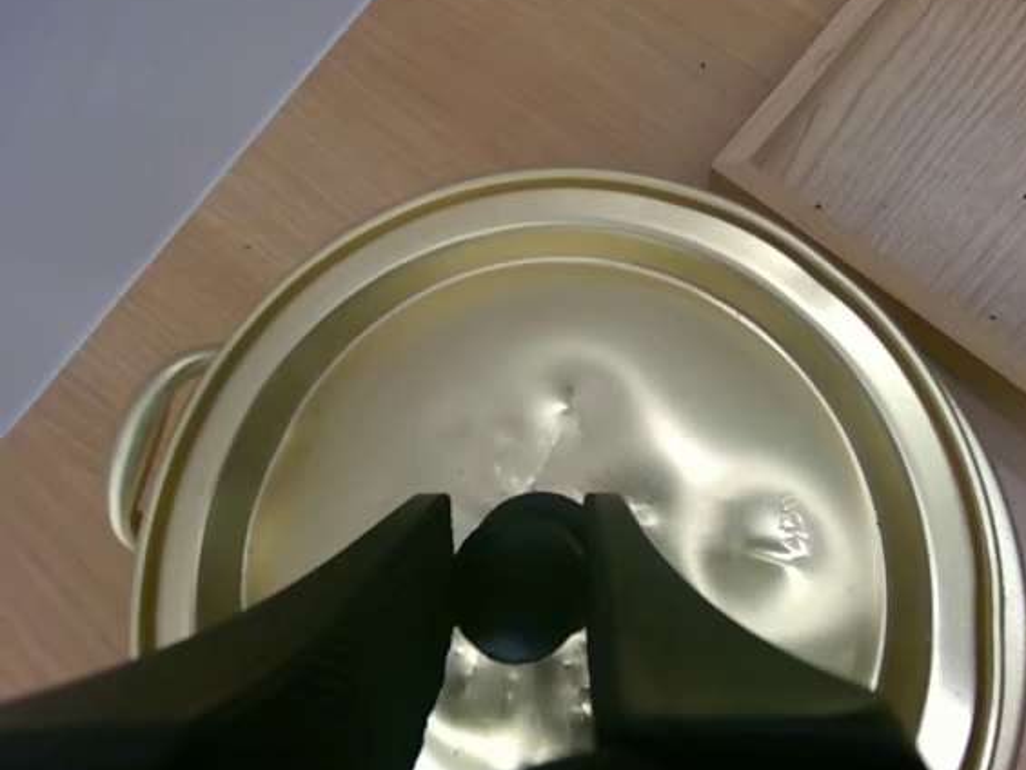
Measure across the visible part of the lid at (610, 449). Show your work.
True span ≈ 15.9 cm
Endpoints: (204, 382), (981, 511)
Span in pixels = √((981 − 204)² + (511 − 382)²) = 788 px
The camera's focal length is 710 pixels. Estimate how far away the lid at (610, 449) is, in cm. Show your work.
Depth = focal length × true span / span in pixels = 710 × 15.9 / 788 = 14.3 cm
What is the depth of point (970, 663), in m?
0.13
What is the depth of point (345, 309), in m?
0.15
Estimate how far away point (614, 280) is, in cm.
15.0
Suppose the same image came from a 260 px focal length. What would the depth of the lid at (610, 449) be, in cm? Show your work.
Depth = focal length × true span / span in pixels = 260 × 15.9 / 788 = 5.2 cm
